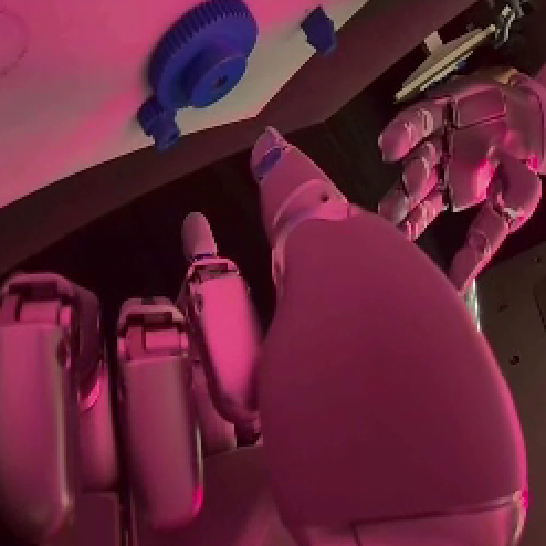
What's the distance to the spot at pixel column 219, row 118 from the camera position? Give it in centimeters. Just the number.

24.9

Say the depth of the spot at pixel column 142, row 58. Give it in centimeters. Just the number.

11.6

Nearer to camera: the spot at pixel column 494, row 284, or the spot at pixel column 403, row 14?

spot at pixel column 403, row 14

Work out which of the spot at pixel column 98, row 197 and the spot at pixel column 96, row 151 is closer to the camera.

spot at pixel column 96, row 151

